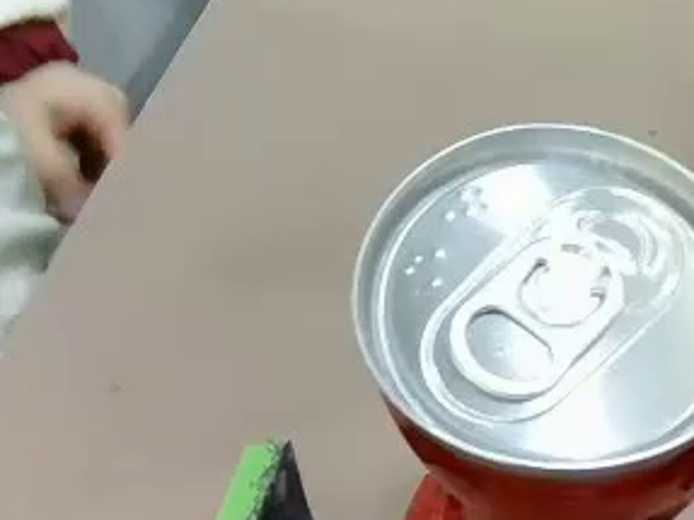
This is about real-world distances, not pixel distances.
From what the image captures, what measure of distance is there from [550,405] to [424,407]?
14 millimetres

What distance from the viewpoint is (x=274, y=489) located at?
0.415ft

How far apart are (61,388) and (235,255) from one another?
0.236ft

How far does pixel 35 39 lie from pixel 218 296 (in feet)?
0.79

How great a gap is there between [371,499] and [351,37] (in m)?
0.22

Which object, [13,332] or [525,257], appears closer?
[525,257]

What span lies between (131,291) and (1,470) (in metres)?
0.07

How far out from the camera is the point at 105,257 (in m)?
0.29

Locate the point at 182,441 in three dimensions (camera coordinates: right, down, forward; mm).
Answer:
(-46, 50, 237)

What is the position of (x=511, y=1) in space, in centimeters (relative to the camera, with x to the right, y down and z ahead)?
(7.4, -11.7, 38.0)

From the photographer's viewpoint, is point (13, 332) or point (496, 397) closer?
point (496, 397)

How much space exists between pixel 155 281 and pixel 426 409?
0.20 metres

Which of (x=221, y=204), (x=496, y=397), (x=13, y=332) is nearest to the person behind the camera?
(x=496, y=397)

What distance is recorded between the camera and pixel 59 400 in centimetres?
25.2

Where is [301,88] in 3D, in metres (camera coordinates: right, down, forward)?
(-0.019, -0.069, 0.350)

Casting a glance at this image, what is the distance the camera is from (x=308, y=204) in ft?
0.98

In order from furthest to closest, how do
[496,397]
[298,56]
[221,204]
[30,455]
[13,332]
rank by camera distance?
[298,56]
[221,204]
[13,332]
[30,455]
[496,397]

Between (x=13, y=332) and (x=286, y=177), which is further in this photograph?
(x=286, y=177)

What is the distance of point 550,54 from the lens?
34.6 cm

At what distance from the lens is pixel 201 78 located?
36.4 centimetres

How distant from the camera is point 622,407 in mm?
96

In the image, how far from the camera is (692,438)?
93 millimetres

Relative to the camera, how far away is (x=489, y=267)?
109mm
